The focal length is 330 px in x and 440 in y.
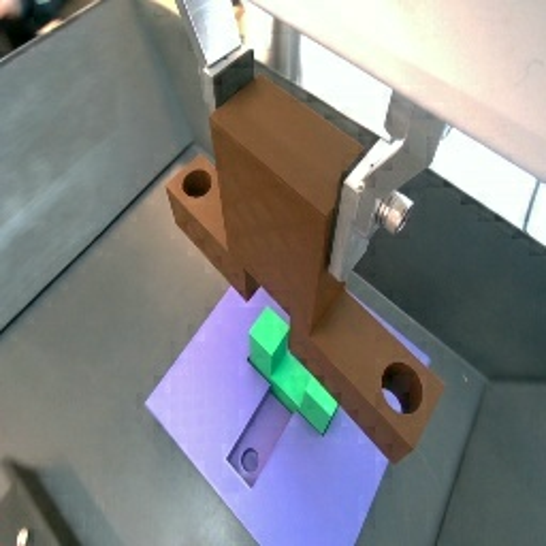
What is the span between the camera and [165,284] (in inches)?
18.71

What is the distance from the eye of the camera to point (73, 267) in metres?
0.484

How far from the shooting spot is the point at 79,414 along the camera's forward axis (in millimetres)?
401

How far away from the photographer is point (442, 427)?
40.2 cm

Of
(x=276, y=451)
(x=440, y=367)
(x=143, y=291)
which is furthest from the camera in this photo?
(x=143, y=291)

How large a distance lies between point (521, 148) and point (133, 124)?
55.6 cm

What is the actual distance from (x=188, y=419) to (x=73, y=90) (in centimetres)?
39.1

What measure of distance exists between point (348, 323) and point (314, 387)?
152 millimetres

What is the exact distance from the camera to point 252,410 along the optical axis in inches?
13.97

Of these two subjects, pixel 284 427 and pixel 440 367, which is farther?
pixel 440 367

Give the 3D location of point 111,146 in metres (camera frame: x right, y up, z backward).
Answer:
(-0.239, 0.146, -0.509)

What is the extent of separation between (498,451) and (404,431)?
0.995 feet

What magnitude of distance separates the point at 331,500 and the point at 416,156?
0.295 meters

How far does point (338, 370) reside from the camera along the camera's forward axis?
0.163m

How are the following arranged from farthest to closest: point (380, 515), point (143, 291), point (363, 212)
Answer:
point (143, 291)
point (380, 515)
point (363, 212)

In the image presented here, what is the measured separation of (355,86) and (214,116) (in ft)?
1.357

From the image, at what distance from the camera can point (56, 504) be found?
1.188 ft

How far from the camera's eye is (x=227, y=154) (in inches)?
5.39

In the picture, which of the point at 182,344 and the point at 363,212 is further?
the point at 182,344

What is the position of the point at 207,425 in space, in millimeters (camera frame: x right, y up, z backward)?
(-62, -120, -347)

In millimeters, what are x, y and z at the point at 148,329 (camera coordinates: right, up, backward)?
(-160, -58, -448)

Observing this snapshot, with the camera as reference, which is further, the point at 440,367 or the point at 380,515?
the point at 440,367

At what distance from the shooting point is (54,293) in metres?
0.467
